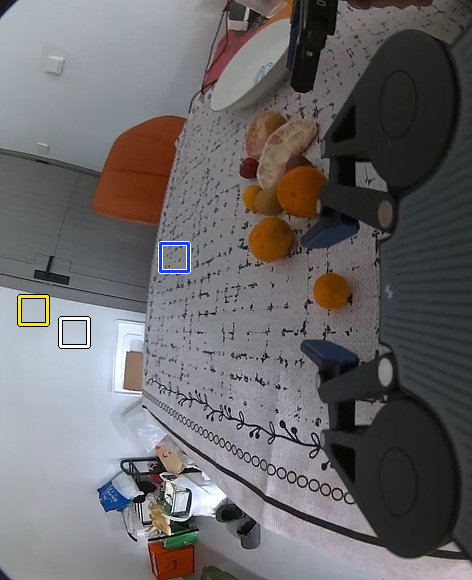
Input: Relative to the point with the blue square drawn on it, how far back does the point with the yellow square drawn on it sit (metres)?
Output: Seen from the camera, the point with the yellow square drawn on it lies further off than the point with the blue square drawn on it by about 0.813 meters.
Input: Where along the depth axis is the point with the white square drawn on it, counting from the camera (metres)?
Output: The estimated depth of the point with the white square drawn on it from the camera is 1.414 meters.
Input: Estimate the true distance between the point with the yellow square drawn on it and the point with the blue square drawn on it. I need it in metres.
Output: The direct distance between the point with the yellow square drawn on it and the point with the blue square drawn on it works out to 1.407 meters.
